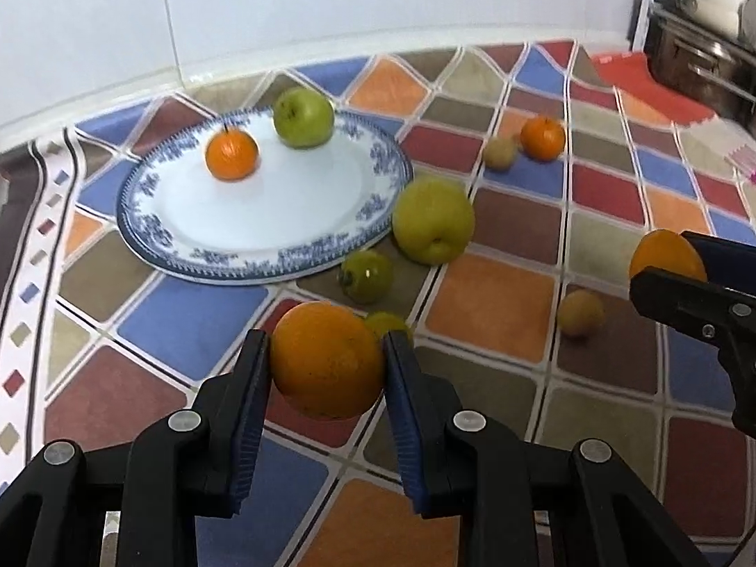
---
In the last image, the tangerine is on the left.
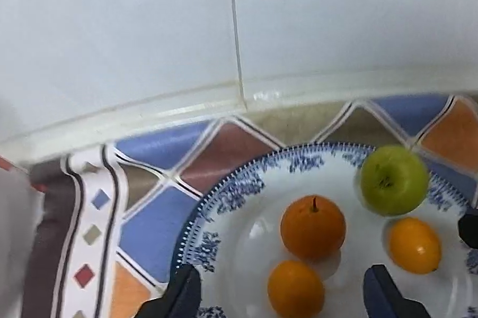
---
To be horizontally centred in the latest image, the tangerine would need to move left.
